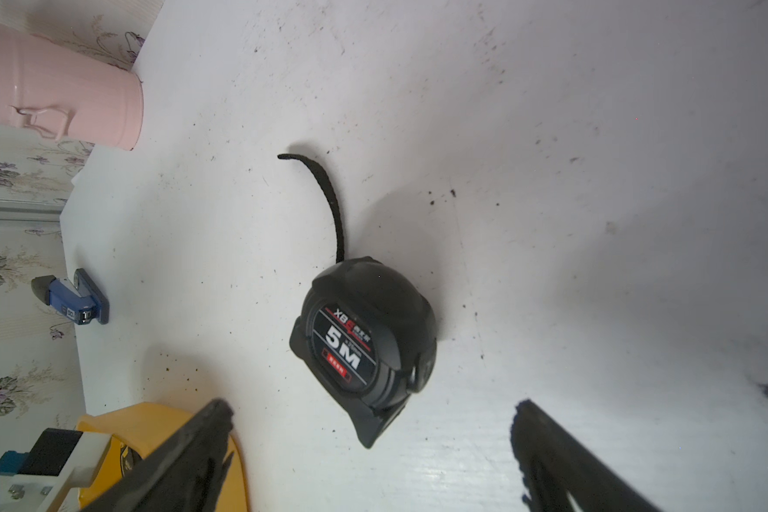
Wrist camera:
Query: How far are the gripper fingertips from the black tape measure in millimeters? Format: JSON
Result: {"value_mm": 37}
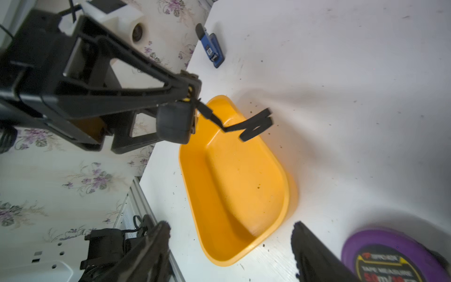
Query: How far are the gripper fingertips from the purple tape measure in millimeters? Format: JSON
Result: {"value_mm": 148}
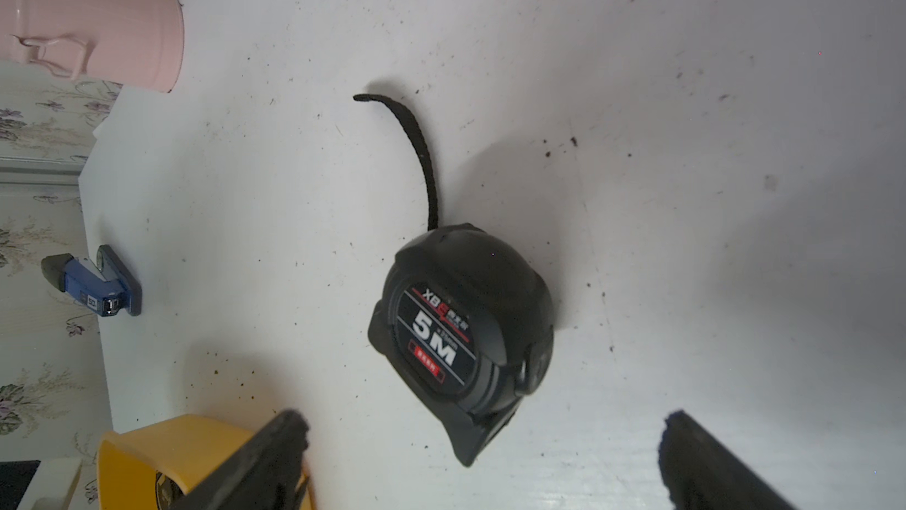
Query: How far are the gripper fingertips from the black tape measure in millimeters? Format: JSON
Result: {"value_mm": 38}
